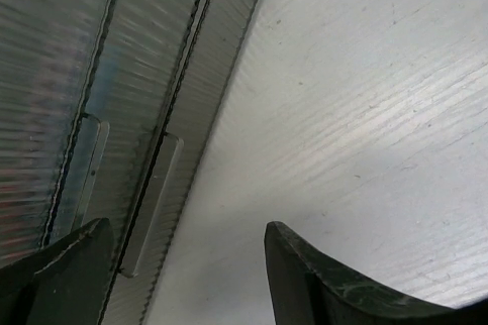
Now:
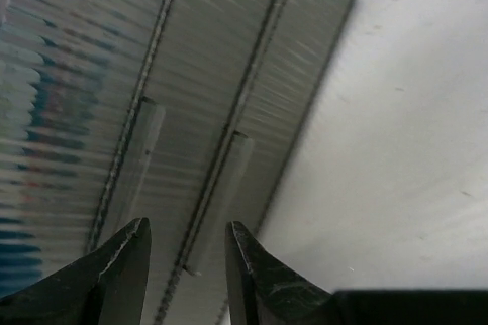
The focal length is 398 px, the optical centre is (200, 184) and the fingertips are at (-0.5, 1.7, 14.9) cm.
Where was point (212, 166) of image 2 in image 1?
[143, 169]
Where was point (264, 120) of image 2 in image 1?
[186, 117]
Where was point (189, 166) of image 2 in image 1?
[125, 171]
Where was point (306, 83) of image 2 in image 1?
[221, 75]
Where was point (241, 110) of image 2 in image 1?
[168, 111]
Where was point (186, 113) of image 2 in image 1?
[122, 120]
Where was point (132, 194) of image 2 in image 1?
[76, 208]
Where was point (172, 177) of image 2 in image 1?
[110, 184]
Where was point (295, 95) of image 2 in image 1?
[212, 88]
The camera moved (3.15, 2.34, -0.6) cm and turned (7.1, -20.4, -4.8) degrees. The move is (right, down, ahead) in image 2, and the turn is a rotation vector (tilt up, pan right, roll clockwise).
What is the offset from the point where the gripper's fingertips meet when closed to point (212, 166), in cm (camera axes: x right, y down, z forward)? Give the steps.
Same point in image 1: (143, 169)
Lens distortion: small
Corrected for the turn = (143, 169) rotated by (-7.1, 20.4, 4.8) degrees = (286, 220)
Shift in x = 286 - 212 = 74 px
Pixels from centre = 286 - 200 = 86 px
Depth = (focal length * move right - pixels from centre * move ahead) / shift = (398 * 3.15 - 86 * (-0.6)) / 74 = (1253.7 - (-51.6)) / 74 = 1305.3 / 74 = 17.6 cm
Right of the camera = (x - centre x) * depth / focal length = (212 - 200) * 17.6 / 398 = 0.5 cm
Down from the camera = (y - centre y) * depth / focal length = (166 - 184) * 17.6 / 398 = -0.8 cm
Offset = (right, down, depth) - fingertips = (0.5, -0.8, 17.6) - (-0.5, 1.7, 14.9) = (1.0, -2.5, 2.7) cm
Would the fingertips close on that exact spot? no
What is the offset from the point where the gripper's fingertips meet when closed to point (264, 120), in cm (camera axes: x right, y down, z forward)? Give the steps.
Same point in image 1: (186, 117)
Lens distortion: small
Corrected for the turn = (186, 117) rotated by (-7.1, 20.4, 4.8) degrees = (335, 170)
Shift in x = 335 - 264 = 71 px
Pixels from centre = 335 - 200 = 135 px
Depth = (focal length * move right - pixels from centre * move ahead) / shift = (398 * 3.15 - 135 * (-0.6)) / 71 = (1253.7 - (-81)) / 71 = 1334.7 / 71 = 18.8 cm
Right of the camera = (x - centre x) * depth / focal length = (264 - 200) * 18.8 / 398 = 3.0 cm
Down from the camera = (y - centre y) * depth / focal length = (120 - 184) * 18.8 / 398 = -3.0 cm
Offset = (right, down, depth) - fingertips = (3.0, -3.0, 18.8) - (-0.5, 1.7, 14.9) = (3.5, -4.7, 3.9) cm
Would the fingertips close on that exact spot? no
